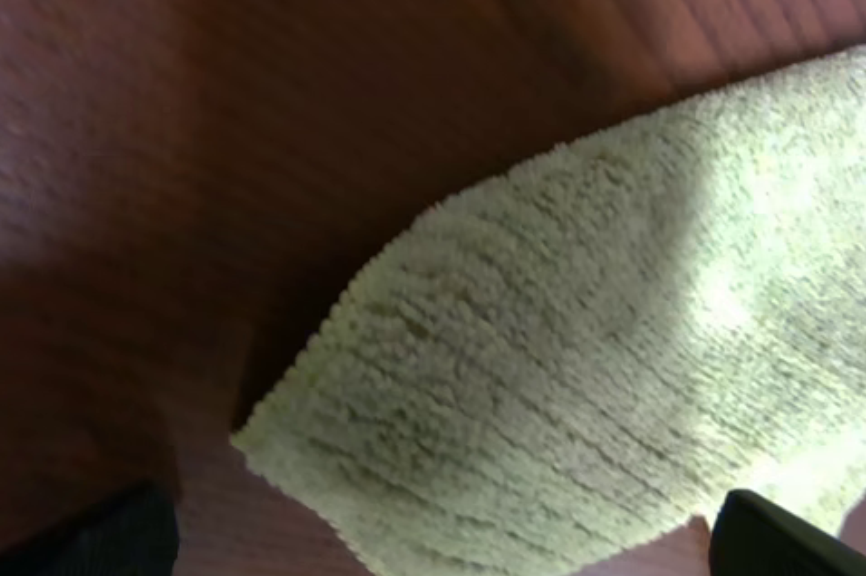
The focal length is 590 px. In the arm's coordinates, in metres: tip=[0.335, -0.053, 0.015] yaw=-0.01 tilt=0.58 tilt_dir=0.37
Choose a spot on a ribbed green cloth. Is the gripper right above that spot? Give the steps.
Ribbed green cloth: pixel (685, 317)
Where the gripper would land: (379, 463)
Gap right in the image ~ 0.080 m
Gap up in the image ~ 0.019 m
Image right, in the arm's axes = (cos(yaw), sin(yaw)) = (cos(-0.01), sin(-0.01)) = (1.000, -0.010)
Image up, in the arm's axes = (-sin(yaw), cos(yaw)) = (0.010, 1.000)
Move = gap right * image right + gap up * image up = 0.080 * (1.000, -0.010) + 0.019 * (0.010, 1.000) = (0.080, 0.018) m
Goal = tip + move = (0.335, -0.053) + (0.080, 0.018) = (0.415, -0.035) m
Distance to move = sqrt(0.080**2 + 0.018**2) = 0.082 m
Lined up (within 0.02 m)? 0.082 >= 0.02, so no
